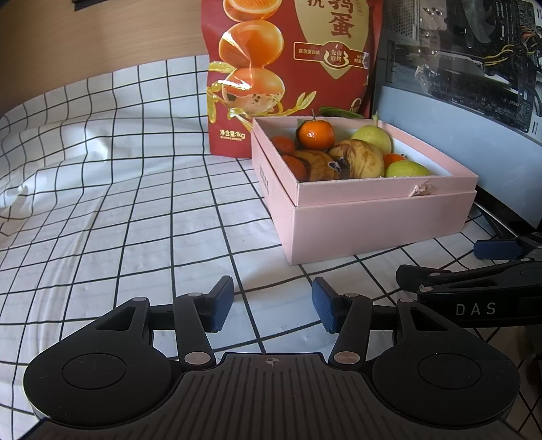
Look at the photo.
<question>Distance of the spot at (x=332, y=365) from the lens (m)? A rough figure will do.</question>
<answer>0.06 m</answer>
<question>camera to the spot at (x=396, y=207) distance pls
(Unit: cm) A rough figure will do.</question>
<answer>18 cm</answer>
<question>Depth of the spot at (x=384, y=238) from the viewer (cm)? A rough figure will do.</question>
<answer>19 cm</answer>
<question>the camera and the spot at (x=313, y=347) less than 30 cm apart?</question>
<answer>yes</answer>
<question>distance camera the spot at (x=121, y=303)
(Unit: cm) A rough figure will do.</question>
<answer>15 cm</answer>
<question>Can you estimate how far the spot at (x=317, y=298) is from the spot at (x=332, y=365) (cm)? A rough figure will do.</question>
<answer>7 cm</answer>
